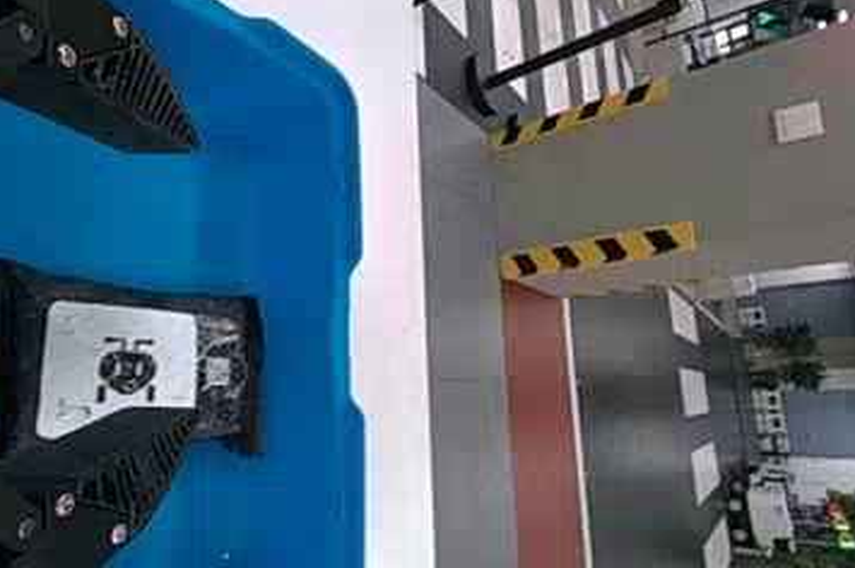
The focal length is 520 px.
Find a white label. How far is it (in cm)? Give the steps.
Location: (119, 350)
Endpoints: (41, 369), (197, 382)
Size in the image = √((197 - 41)² + (382 - 369)²) = 157 px
Physical size ≈ 7.1 cm
Distance from the camera = focal length · physical size / size in the image = 520 · 7.1 / 157 = 23.5 cm
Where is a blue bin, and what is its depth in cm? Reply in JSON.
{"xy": [244, 225], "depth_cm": 33.3}
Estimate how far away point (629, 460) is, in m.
3.78
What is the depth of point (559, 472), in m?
2.71
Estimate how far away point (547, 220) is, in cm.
231.9
